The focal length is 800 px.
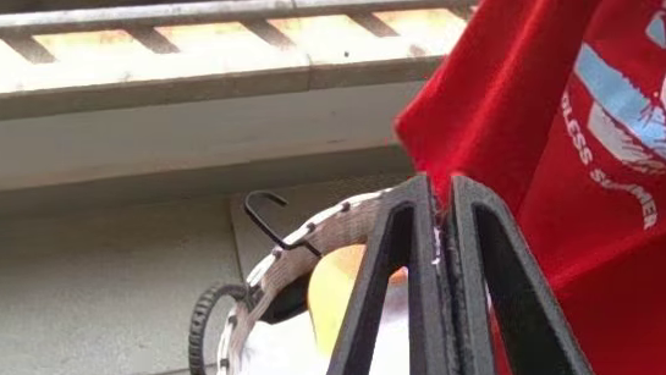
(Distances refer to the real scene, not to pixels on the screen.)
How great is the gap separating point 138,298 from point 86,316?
68 mm

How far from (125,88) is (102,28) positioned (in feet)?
0.241

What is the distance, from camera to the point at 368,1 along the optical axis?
0.946 meters

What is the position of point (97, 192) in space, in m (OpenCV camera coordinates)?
(-0.303, 0.007, 1.044)

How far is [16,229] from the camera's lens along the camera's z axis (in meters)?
1.063

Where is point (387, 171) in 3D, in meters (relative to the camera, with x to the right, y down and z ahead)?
(0.082, -0.022, 1.167)

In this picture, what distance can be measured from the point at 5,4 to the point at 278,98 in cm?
30.4

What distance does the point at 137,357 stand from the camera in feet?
3.272

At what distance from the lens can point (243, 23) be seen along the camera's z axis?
92.5 cm

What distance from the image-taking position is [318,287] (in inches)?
27.94

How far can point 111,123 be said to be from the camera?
3.037 ft

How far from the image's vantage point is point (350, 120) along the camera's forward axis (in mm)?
1031

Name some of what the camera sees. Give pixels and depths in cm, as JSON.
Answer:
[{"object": "basket", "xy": [270, 275], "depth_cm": 73.2}]

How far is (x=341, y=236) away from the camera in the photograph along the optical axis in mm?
764

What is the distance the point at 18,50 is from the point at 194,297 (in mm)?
374
